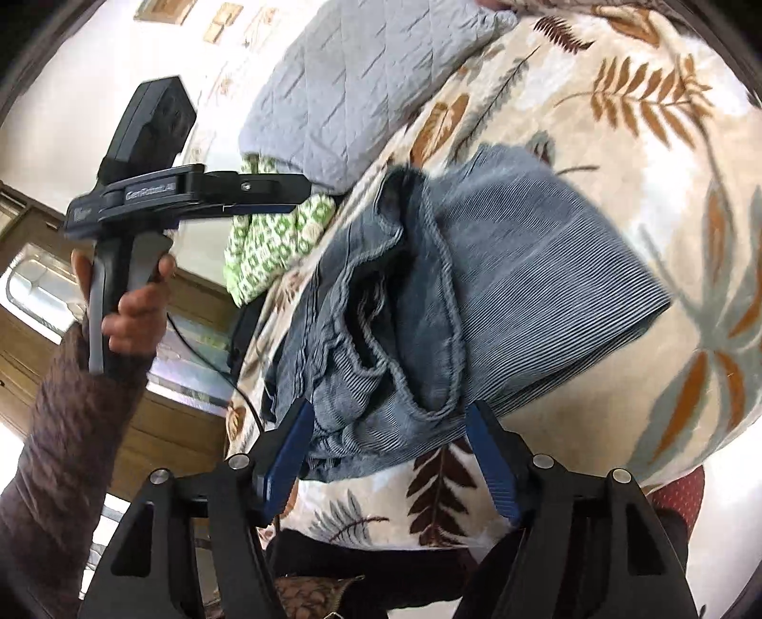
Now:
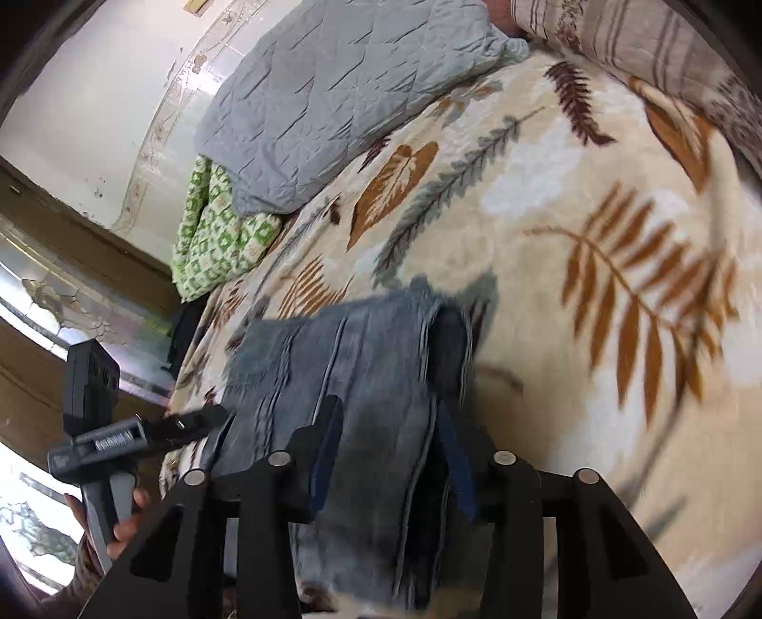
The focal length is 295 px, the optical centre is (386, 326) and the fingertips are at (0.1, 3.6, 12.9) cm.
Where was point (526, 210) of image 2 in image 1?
[550, 95]
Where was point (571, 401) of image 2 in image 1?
[634, 155]
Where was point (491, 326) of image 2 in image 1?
[555, 152]
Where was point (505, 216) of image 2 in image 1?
[537, 105]
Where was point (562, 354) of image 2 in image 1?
[612, 138]
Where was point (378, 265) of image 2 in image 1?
[447, 164]
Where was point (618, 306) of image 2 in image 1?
[634, 108]
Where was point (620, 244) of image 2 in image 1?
[619, 84]
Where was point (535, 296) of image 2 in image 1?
[577, 125]
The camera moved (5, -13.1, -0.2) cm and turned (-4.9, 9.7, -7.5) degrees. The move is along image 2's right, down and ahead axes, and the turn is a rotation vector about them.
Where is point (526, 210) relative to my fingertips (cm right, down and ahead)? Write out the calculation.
Match in image 1: (550, 95)
Lens distortion: too large to triangulate
Depth by eye ≈ 19.4 cm
Right of the camera ≈ 10.8 cm
Down from the camera ≈ -8.9 cm
Offset = (right, down, depth) − fingertips = (10.8, -8.9, 19.4) − (0.1, 3.6, 12.9) = (10.7, -12.5, 6.5) cm
Between the fingers? no
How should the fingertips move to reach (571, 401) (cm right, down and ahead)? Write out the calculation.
Match in image 1: (634, 155)
Lens distortion: too large to triangulate
Depth by eye ≈ 12.4 cm
Right of the camera ≈ 9.4 cm
Down from the camera ≈ 3.8 cm
Offset = (right, down, depth) − fingertips = (9.4, 3.8, 12.4) − (0.1, 3.6, 12.9) = (9.3, 0.2, -0.5) cm
Between the fingers? no
